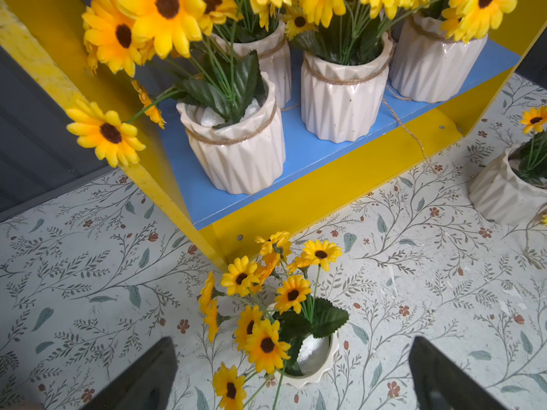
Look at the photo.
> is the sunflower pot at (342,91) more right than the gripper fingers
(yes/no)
yes
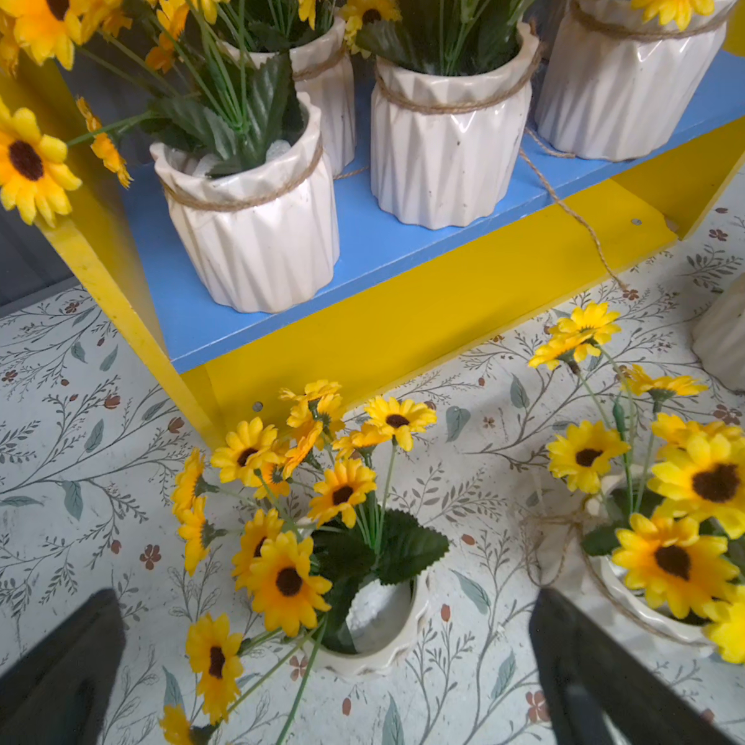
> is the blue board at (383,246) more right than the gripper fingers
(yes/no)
yes
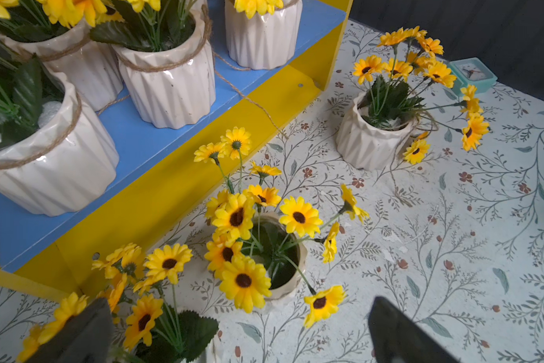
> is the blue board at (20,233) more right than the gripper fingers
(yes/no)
no
